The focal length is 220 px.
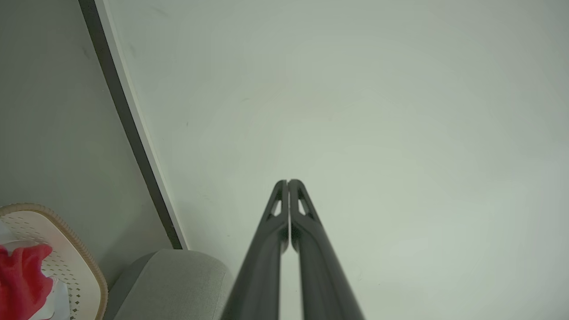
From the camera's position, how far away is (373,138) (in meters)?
0.661

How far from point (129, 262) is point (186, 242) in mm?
258

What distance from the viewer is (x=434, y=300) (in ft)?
3.566

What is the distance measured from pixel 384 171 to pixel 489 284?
936 millimetres

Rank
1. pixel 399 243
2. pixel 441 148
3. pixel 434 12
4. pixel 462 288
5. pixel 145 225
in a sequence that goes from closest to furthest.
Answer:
pixel 434 12 → pixel 441 148 → pixel 145 225 → pixel 399 243 → pixel 462 288

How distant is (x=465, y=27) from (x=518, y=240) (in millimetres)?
910

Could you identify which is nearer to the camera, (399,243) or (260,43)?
(260,43)

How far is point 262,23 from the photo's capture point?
0.523 m

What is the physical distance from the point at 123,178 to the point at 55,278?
32.9cm

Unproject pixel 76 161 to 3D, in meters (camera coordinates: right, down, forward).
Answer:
(-0.500, 0.003, 0.507)

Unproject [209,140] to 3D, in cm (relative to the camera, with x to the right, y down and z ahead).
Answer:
(-23.2, -6.1, 67.9)

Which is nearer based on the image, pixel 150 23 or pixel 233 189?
pixel 150 23

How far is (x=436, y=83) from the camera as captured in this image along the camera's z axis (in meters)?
0.578

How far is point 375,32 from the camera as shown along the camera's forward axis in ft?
1.727

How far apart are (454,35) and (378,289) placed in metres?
1.082

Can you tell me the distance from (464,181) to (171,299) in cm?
95.2

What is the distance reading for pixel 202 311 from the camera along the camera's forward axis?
1.702ft

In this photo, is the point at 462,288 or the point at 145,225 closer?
the point at 145,225

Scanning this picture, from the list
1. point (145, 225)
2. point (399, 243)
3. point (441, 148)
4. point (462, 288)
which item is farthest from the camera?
point (462, 288)

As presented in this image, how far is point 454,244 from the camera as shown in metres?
0.874

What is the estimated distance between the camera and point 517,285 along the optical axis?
3.317ft

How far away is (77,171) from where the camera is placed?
511 millimetres

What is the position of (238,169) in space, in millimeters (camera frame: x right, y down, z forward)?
(-152, 32, 729)
